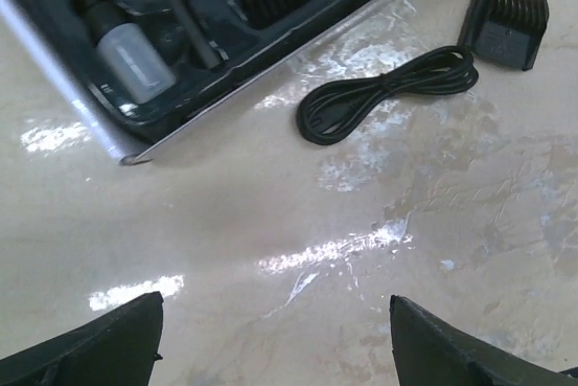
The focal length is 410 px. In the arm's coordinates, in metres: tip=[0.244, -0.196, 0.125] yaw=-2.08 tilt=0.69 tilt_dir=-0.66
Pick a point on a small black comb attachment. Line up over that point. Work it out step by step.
Small black comb attachment: pixel (505, 24)
Where the gripper would land: (259, 247)
Gap right in the picture: about 0.148 m
Gap up in the picture: about 0.137 m
Picture right, in the arm's axes = (cos(yaw), sin(yaw)) = (cos(-2.08), sin(-2.08)) = (-0.487, -0.873)
Picture up, in the arm's axes = (-sin(yaw), cos(yaw)) = (0.873, -0.487)
Move = gap right * picture right + gap up * picture up = 0.148 * (-0.487, -0.873) + 0.137 * (0.873, -0.487) = (0.048, -0.196) m
Goal = tip + move = (0.244, -0.196) + (0.048, -0.196) = (0.292, -0.392) m
Distance to move = sqrt(0.048^2 + (-0.196)^2) = 0.202 m
Lined up before moving (within 0.02 m)? 0.202 >= 0.02, so no
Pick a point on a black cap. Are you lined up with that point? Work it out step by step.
Black cap: pixel (103, 16)
Where the gripper would land: (259, 247)
Gap right in the picture: about -0.070 m
Gap up in the picture: about 0.115 m
Picture right, in the arm's axes = (cos(yaw), sin(yaw)) = (cos(-2.08), sin(-2.08)) = (-0.487, -0.873)
Picture up, in the arm's axes = (-sin(yaw), cos(yaw)) = (0.873, -0.487)
Move = gap right * picture right + gap up * picture up = -0.070 * (-0.487, -0.873) + 0.115 * (0.873, -0.487) = (0.134, 0.005) m
Goal = tip + move = (0.244, -0.196) + (0.134, 0.005) = (0.378, -0.191) m
Distance to move = sqrt(0.134^2 + 0.005^2) = 0.134 m
Lined up (within 0.02 m)? 0.134 >= 0.02, so no
